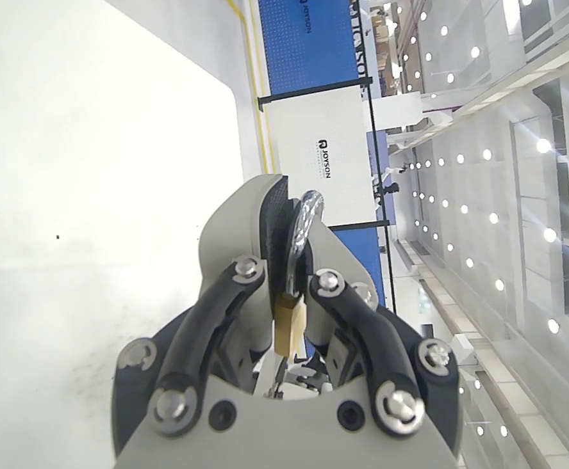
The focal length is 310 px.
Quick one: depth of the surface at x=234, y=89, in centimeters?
Roughly 260.1 cm.

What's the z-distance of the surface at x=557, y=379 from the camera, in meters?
About 5.319 m.

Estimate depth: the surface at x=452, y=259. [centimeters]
That's 785.6 cm.

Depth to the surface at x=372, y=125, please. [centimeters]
305.2 cm, roughly.

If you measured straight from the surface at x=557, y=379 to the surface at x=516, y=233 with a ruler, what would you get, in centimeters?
About 272.3 cm, straight-line.

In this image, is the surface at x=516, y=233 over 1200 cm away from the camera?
No

